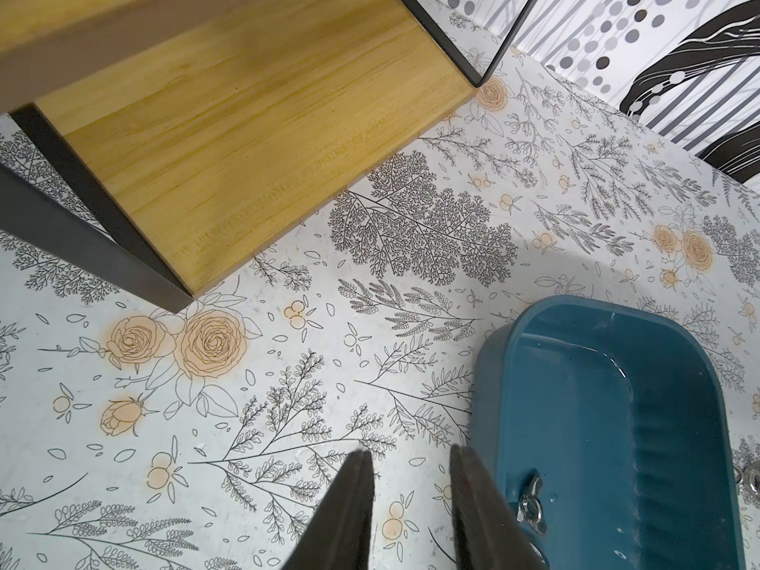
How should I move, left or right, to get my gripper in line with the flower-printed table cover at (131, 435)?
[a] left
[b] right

a

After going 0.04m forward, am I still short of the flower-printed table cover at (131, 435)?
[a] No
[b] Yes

b

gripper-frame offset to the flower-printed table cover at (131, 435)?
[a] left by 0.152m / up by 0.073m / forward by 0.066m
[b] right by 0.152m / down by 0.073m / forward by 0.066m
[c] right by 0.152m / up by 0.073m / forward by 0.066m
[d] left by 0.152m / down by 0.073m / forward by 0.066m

d

